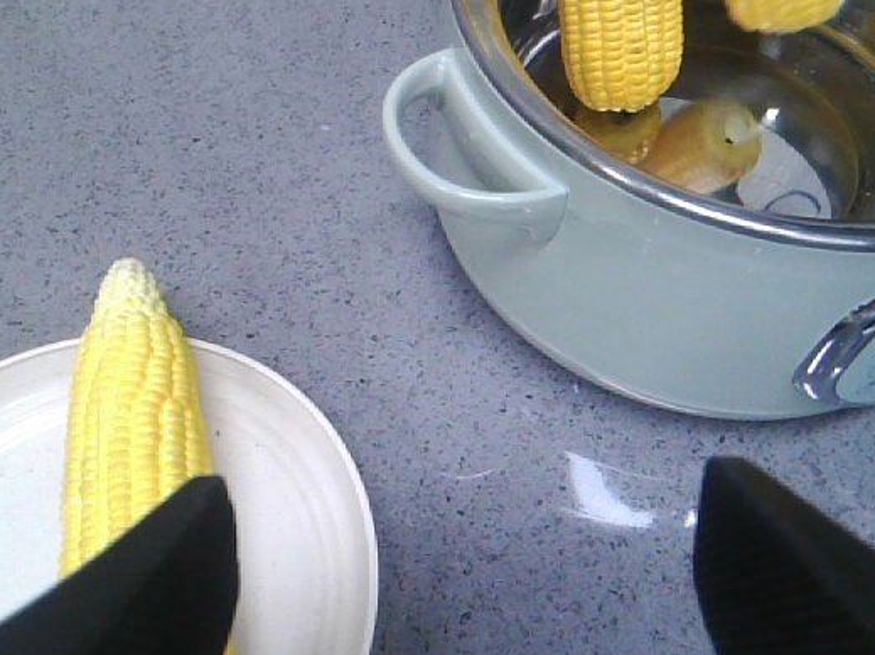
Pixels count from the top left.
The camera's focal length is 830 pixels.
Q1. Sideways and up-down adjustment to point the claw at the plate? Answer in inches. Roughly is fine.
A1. 2 in left / 5 in down

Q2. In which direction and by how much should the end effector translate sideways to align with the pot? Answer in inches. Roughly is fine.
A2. 4 in right

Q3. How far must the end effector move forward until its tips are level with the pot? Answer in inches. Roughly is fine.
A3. About 5 in

